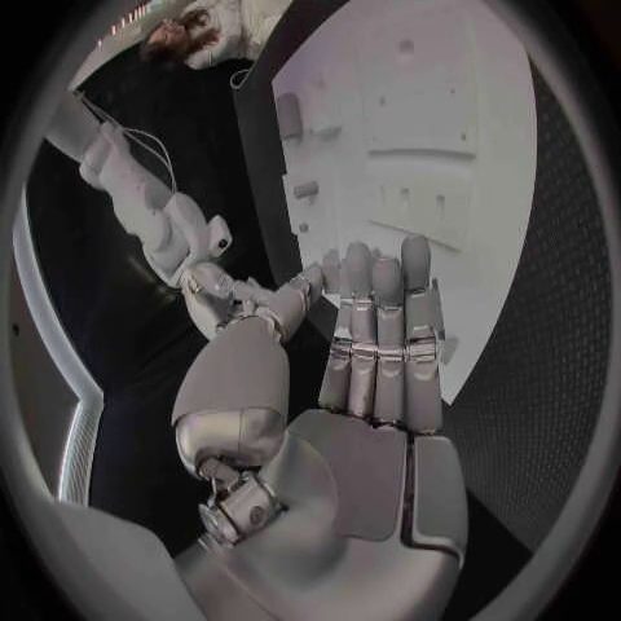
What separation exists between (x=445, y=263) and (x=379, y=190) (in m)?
0.092

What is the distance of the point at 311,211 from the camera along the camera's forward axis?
0.930 feet

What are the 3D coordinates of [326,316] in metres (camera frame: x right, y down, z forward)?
(0.030, 0.012, 0.453)

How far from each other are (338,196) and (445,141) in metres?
0.153

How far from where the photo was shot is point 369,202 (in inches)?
7.40

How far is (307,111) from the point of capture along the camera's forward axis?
0.190 m

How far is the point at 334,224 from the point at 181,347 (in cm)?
138.4

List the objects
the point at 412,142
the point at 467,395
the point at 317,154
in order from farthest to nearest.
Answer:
the point at 317,154 > the point at 467,395 > the point at 412,142

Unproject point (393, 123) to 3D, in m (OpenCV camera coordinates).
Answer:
(0.072, -0.137, 0.117)

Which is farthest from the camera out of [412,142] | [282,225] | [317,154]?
[282,225]

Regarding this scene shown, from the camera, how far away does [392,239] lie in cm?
18.6

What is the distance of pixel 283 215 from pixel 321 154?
22.5 cm

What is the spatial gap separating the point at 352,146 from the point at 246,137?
438 mm

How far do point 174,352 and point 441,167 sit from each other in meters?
1.576

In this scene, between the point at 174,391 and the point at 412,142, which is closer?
the point at 412,142

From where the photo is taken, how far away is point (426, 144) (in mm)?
104

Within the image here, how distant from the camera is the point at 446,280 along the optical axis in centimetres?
14.7

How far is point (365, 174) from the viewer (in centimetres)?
17.6

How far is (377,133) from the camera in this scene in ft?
0.444

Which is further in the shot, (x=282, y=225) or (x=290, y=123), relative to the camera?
(x=282, y=225)

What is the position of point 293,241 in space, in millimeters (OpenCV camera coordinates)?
(-57, -144, 442)

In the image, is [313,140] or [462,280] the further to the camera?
[313,140]

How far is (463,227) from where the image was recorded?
10.9 centimetres
